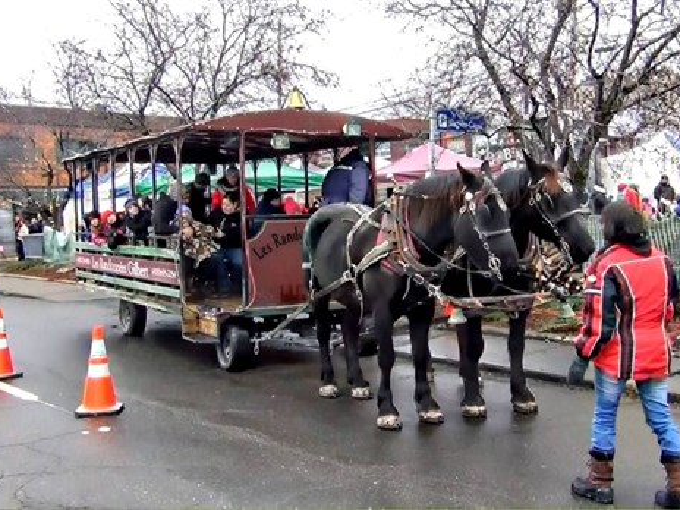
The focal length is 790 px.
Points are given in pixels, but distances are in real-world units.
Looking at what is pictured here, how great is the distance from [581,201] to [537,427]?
6.02ft

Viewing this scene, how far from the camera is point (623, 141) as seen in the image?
35.9ft

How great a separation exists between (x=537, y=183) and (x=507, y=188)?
274mm

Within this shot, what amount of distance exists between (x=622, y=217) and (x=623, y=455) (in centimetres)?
196

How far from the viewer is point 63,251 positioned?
81.8 ft

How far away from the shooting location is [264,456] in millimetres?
5790

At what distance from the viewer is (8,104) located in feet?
102

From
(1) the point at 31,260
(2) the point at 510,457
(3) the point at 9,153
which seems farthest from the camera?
(3) the point at 9,153

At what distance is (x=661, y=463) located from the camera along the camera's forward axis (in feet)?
16.4

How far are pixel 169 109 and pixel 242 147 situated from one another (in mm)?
11716

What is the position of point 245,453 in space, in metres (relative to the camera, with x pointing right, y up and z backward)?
(-0.69, -1.46, -5.87)

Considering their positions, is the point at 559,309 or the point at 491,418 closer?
the point at 491,418

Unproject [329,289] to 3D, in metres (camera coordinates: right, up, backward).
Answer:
(-0.10, -0.33, -7.65)

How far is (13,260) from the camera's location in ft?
97.5

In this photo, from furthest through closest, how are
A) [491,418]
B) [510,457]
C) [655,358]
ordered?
[491,418], [510,457], [655,358]

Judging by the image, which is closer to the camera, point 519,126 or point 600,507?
point 600,507

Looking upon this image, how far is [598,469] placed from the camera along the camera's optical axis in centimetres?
461

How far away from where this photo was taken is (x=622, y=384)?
4.50 meters

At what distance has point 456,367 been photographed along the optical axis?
8963mm

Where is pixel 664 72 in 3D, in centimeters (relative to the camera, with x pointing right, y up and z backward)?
(421, 236, -1016)

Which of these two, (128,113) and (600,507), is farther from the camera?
(128,113)

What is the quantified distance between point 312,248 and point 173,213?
8.71 feet

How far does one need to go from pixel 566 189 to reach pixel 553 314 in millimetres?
5287
